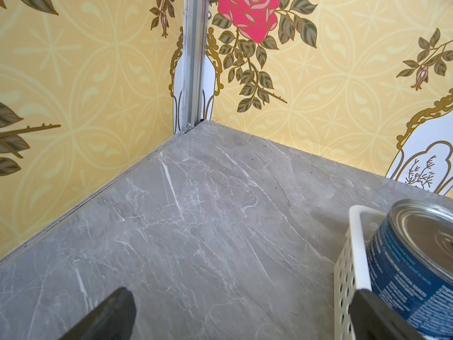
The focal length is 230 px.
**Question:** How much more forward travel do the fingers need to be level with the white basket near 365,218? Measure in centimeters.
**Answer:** 12.2 cm

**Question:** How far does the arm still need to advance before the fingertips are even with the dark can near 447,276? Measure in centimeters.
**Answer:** 3.6 cm

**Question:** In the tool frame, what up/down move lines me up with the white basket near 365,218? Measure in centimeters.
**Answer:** Down: 5.4 cm

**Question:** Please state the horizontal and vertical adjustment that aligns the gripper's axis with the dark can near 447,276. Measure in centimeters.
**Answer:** Right: 12.9 cm / down: 3.0 cm

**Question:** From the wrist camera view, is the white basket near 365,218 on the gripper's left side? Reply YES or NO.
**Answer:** NO

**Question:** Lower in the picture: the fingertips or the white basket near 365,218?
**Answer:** The fingertips

